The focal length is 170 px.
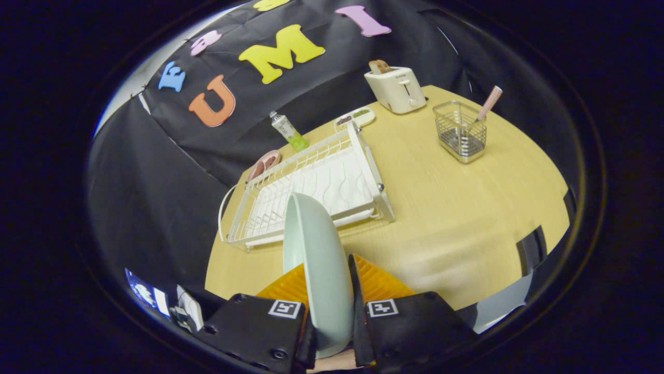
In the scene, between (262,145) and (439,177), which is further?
(262,145)

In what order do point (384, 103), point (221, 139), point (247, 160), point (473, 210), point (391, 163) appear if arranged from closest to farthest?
point (473, 210), point (391, 163), point (384, 103), point (221, 139), point (247, 160)

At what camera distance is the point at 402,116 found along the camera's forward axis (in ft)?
1.480

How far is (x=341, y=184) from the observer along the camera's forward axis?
15.06 inches

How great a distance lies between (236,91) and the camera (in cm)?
55.9

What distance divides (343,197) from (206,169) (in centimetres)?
94.6

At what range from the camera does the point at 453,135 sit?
0.259m

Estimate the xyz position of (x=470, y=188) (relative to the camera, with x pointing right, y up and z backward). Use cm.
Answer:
(22.0, 0.6, -21.0)

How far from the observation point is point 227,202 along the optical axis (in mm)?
863

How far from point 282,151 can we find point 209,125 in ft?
1.630

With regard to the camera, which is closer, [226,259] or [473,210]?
[473,210]

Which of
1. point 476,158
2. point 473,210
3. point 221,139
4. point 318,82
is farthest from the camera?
point 221,139

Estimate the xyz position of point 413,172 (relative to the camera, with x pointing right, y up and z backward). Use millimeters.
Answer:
(147, 43, -298)

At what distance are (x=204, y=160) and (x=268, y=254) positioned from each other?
2.854 feet

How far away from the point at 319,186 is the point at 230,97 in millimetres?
738

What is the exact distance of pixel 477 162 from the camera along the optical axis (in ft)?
0.740

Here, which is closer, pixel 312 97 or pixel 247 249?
pixel 247 249

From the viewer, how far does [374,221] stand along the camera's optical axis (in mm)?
276

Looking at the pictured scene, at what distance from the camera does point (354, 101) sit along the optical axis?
69.1cm

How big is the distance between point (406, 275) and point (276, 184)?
499 mm

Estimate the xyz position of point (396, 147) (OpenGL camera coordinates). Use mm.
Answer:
(142, 122, -372)

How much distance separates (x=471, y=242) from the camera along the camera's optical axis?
16.1 cm

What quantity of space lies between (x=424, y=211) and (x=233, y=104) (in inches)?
36.69
